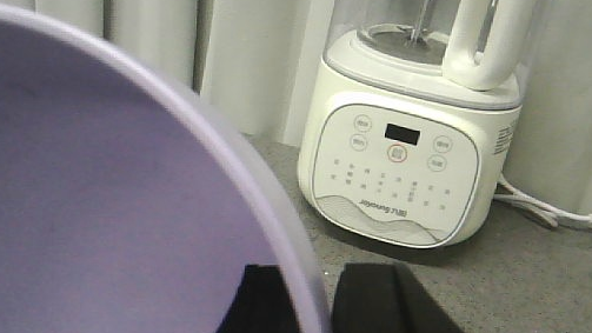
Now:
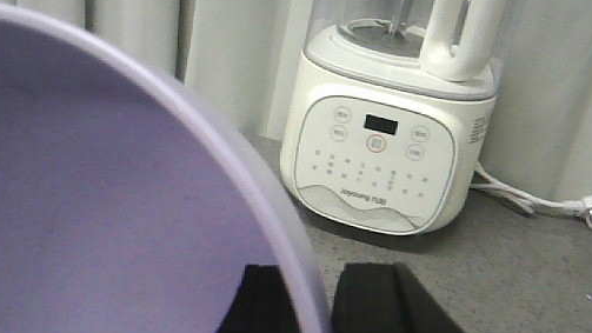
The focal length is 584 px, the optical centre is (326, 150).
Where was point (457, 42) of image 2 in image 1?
[481, 50]
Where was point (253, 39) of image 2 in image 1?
[271, 44]
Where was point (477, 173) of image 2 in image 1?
[500, 184]
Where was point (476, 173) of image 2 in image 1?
[499, 184]
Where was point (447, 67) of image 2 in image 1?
[471, 75]
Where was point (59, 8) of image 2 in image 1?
[76, 11]
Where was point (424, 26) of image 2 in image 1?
[447, 32]
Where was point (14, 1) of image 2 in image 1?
[32, 4]
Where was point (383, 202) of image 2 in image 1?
[403, 214]
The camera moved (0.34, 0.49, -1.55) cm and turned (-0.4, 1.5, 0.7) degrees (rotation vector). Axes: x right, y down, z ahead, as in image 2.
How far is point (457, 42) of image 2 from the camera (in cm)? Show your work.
Same point in image 1: (481, 50)
Lens distortion: small
Without the rotation = (481, 50) rotated by (0.4, -1.5, -0.7) degrees = (464, 45)
Parallax in x = 464 - 457 = 7 px, too small to triangulate
Depth ≈ 55.4 cm
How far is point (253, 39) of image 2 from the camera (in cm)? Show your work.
Same point in image 1: (271, 44)
Lens distortion: small
Without the rotation = (271, 44) rotated by (0.4, -1.5, -0.7) degrees = (254, 40)
Parallax in x = 254 - 253 = 1 px, too small to triangulate
Depth ≈ 73.7 cm
